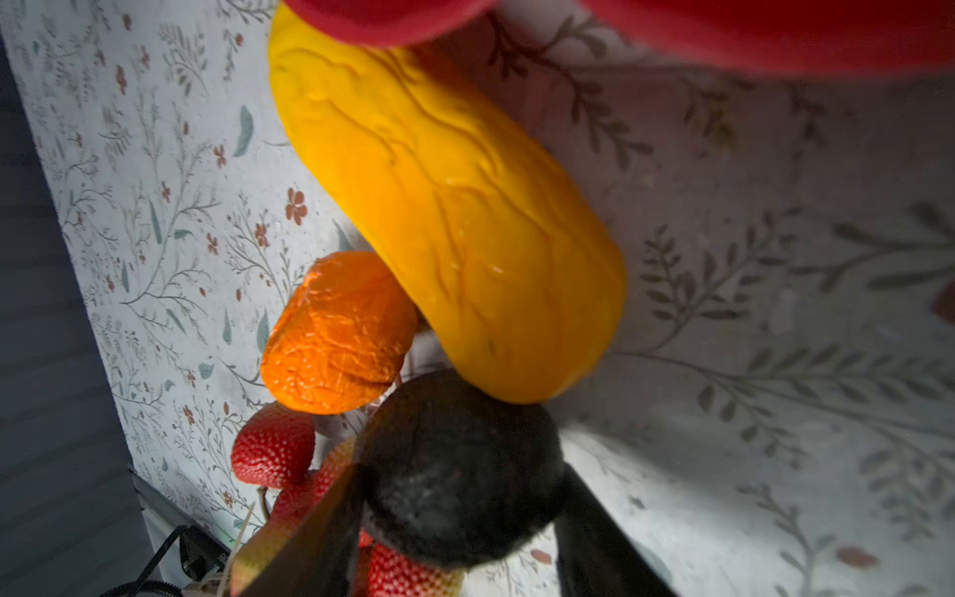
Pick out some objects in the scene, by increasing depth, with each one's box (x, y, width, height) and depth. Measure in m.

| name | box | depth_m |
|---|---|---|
| yellow squash | [269, 5, 357, 398] | 0.064 |
| red strawberry | [312, 438, 43, 66] | 0.147 |
| red strawberry | [271, 471, 47, 48] | 0.153 |
| red strawberry | [231, 403, 84, 86] | 0.156 |

